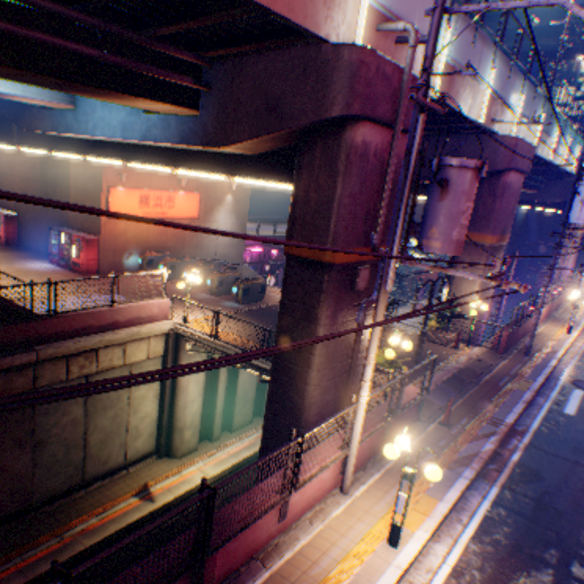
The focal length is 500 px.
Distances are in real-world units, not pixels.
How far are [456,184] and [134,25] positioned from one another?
24.5 feet

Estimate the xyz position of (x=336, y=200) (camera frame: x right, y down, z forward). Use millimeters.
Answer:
(961, -2031, 11477)

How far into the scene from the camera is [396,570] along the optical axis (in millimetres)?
9039

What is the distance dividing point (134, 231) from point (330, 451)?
20.9 metres

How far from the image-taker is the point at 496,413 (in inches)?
660

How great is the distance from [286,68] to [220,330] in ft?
38.0

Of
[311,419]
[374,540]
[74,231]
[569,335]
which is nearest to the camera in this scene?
[374,540]

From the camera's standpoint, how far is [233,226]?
3491cm

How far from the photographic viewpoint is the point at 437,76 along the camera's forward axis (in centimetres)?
1456

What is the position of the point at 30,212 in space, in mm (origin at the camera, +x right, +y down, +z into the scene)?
(-16113, -4841, 29942)

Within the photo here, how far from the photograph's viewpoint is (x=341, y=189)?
37.5 ft

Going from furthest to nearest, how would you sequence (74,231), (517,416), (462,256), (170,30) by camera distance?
(74,231), (462,256), (517,416), (170,30)

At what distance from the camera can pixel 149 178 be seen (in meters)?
28.0

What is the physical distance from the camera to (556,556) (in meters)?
10.5

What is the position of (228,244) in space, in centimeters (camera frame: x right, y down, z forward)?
(-452, -327, 3492)

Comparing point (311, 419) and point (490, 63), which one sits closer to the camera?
point (311, 419)

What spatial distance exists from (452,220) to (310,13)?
16.1 ft

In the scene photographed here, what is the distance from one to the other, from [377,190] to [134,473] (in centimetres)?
1530

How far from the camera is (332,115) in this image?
35.2 ft

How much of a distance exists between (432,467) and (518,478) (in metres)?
5.80

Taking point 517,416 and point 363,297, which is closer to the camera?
point 363,297

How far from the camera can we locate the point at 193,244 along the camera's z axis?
32.1 meters

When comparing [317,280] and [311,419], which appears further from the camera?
[311,419]
